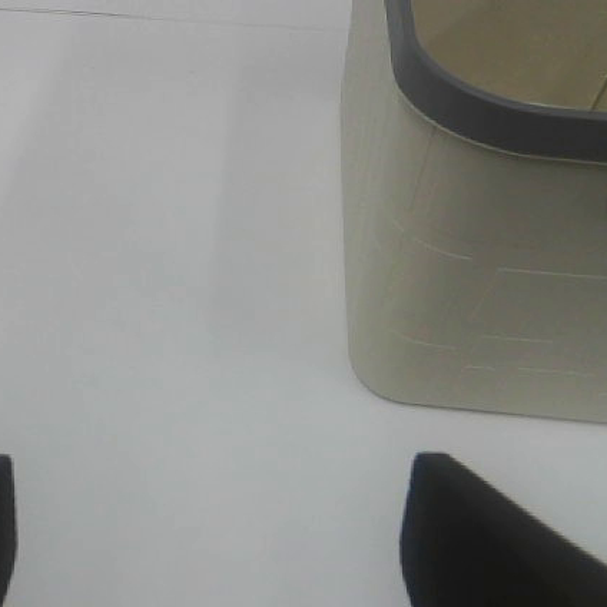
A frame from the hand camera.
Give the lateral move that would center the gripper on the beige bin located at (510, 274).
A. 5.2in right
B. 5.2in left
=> A. 5.2in right
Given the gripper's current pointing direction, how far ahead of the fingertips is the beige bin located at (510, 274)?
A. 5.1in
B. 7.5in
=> B. 7.5in
